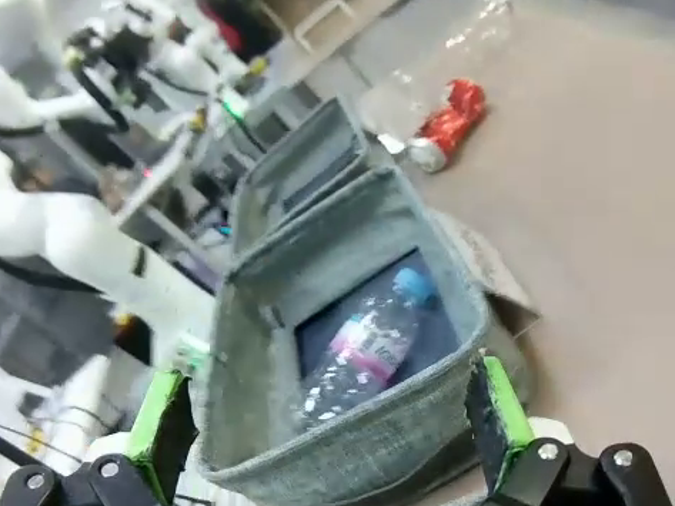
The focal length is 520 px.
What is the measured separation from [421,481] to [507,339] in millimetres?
108

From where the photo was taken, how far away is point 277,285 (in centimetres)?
56.3

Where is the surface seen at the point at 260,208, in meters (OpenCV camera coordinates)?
(-0.125, -0.072, 0.835)

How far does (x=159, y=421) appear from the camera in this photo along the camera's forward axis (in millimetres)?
114

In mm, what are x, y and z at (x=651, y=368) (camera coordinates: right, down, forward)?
(198, 72, 279)

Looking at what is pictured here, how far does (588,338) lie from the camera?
1.073 ft

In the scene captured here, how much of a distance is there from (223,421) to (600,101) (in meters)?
0.472

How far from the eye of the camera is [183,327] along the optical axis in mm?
921

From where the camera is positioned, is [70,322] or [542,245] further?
[70,322]

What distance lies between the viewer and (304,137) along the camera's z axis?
0.829 meters

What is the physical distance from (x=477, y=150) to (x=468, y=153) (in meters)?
0.012

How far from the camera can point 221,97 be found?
2366 mm

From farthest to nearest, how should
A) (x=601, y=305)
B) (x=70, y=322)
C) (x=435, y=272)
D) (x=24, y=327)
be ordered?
(x=70, y=322) → (x=24, y=327) → (x=435, y=272) → (x=601, y=305)

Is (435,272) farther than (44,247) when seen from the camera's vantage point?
No

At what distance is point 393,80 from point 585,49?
0.412m

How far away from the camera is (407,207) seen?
51.9 cm

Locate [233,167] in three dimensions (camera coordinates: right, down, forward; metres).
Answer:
(-0.469, -0.388, 2.287)

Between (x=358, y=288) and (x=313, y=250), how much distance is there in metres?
0.063

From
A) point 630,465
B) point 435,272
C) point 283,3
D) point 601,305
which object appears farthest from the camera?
point 283,3

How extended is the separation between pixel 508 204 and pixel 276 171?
470mm

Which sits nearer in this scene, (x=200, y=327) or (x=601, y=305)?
(x=601, y=305)

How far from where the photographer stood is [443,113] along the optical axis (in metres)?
0.605

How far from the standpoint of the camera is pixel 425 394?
280 millimetres
